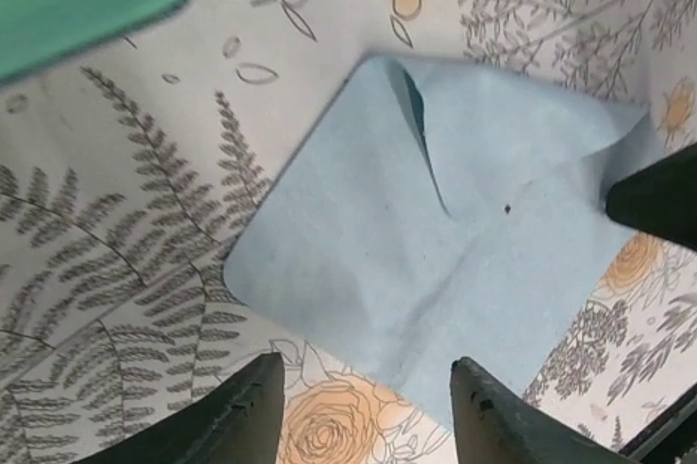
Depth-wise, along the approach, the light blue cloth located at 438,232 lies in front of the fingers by 5 cm.
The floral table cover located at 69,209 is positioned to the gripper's left.
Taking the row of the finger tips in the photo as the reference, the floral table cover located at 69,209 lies above it.
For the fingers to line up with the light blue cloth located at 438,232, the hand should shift 2 cm right.
